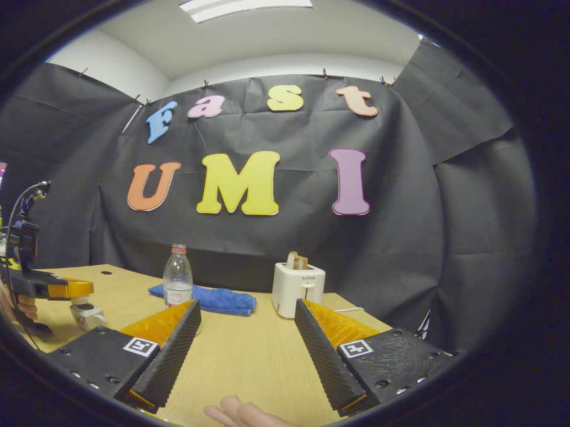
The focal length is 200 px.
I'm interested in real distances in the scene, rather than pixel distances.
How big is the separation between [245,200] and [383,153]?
0.640 metres

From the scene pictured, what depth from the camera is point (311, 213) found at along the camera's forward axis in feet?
2.371

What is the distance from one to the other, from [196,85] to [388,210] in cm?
165.0

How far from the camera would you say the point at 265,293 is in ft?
2.317

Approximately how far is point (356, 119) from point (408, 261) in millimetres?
737

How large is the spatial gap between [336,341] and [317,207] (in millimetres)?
658

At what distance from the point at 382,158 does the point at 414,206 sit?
255 millimetres

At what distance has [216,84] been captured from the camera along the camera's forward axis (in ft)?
3.261

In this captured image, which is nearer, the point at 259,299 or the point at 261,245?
the point at 259,299

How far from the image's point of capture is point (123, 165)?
868 millimetres

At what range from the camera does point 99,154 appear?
2.504ft

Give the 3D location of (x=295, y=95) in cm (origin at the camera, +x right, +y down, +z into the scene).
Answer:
(9.6, -74.6, 88.1)

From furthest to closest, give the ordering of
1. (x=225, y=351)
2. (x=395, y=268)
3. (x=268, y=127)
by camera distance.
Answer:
(x=268, y=127) → (x=395, y=268) → (x=225, y=351)

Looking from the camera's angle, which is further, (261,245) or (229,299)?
(261,245)

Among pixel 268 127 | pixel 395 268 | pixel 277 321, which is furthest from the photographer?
pixel 268 127

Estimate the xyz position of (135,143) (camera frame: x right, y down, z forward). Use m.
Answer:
(-1.004, -0.573, 0.930)

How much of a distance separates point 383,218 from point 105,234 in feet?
4.834

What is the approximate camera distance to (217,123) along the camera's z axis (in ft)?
2.905

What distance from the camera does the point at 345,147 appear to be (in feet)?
2.455

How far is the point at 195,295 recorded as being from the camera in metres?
0.481

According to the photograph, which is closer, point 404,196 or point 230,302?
point 230,302

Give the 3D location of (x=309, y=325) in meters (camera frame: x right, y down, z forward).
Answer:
(0.020, 0.084, 0.107)

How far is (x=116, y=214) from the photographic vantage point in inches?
30.55
